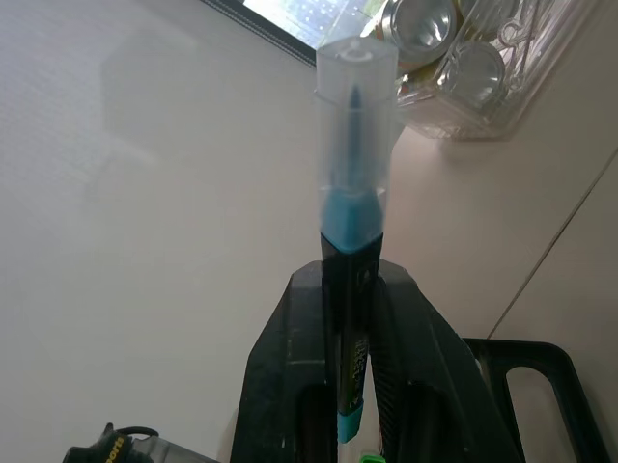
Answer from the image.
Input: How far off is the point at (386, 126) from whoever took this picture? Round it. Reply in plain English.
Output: I'd say 7 centimetres.
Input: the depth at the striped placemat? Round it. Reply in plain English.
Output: I'd need a view that shows the striped placemat, and this one doesn't.
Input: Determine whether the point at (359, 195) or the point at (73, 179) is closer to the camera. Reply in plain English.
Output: The point at (359, 195), I think.
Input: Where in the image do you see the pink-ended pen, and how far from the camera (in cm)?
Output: I don't see a pink-ended pen.
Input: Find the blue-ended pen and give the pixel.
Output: (351, 175)
